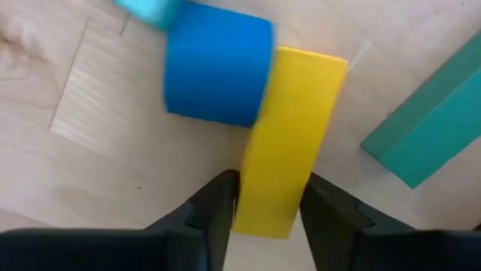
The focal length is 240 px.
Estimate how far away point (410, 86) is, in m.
0.095
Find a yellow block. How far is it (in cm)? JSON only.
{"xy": [310, 74], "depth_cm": 7.5}
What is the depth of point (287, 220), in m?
0.096
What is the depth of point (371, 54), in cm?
8.9
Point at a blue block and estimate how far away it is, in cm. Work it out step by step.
Position in the image: (219, 38)
Opposite edges: (166, 54), (267, 76)
Apparent span = √((267 − 166)² + (76 − 54)²) = 103 px
True span ≈ 2.8 cm
Depth = focal length × true span / apparent span = 240 × 2.8 / 103 = 6.5 cm
